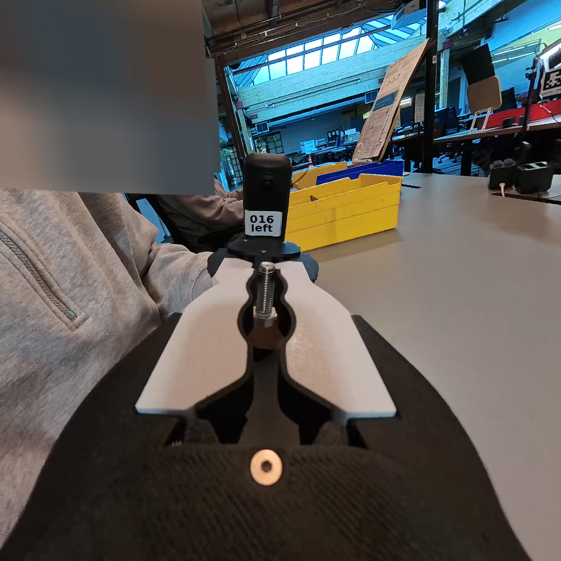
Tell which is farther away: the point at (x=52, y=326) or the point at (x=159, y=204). point at (x=159, y=204)
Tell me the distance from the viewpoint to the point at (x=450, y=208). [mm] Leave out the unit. 639
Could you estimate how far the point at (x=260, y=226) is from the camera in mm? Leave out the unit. 277
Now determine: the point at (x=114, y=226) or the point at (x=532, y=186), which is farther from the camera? point at (x=532, y=186)
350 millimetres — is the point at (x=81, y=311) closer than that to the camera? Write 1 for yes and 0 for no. 1
